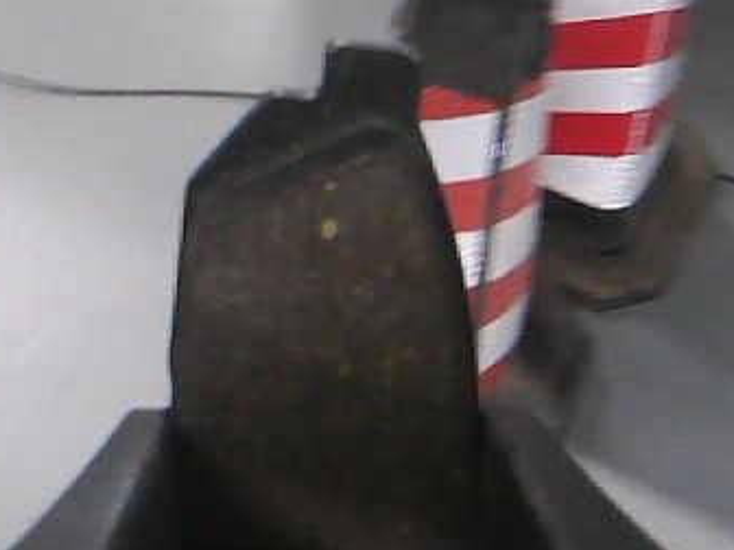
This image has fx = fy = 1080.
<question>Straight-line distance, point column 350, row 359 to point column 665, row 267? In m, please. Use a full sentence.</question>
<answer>The distance of point column 350, row 359 from point column 665, row 267 is about 1.36 m.</answer>
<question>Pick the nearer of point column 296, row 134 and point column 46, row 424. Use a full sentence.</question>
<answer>In this photo, of point column 296, row 134 and point column 46, row 424, the one closer to the camera is point column 296, row 134.</answer>
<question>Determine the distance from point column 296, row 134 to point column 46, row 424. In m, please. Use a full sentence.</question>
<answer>The segment joining point column 296, row 134 and point column 46, row 424 has a length of 1.21 m.</answer>
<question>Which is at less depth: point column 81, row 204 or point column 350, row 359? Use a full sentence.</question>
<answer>Measured from the camera, the closer of point column 81, row 204 and point column 350, row 359 is point column 350, row 359.</answer>
